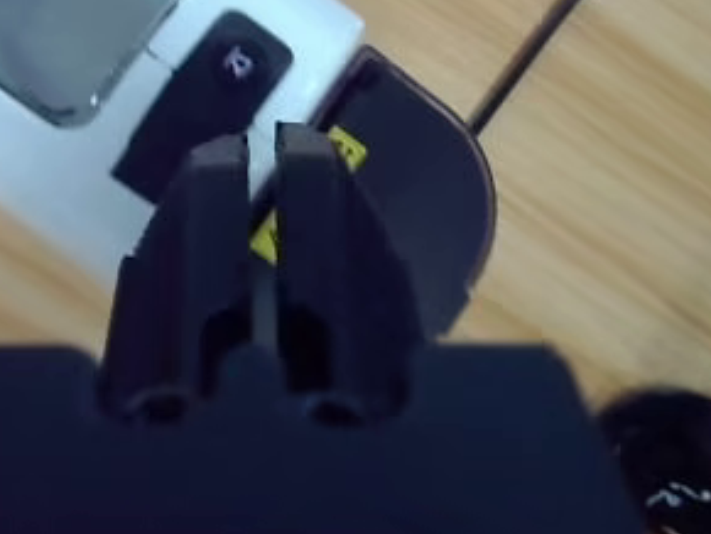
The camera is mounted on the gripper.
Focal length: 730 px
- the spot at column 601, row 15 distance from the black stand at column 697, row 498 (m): 0.262
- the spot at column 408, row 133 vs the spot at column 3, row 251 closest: spot at column 408, row 133
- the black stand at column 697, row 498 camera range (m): 0.426
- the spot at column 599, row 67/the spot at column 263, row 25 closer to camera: spot at column 263, row 25
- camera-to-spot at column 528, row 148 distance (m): 0.411
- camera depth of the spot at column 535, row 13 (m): 0.408
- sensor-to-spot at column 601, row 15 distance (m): 0.417
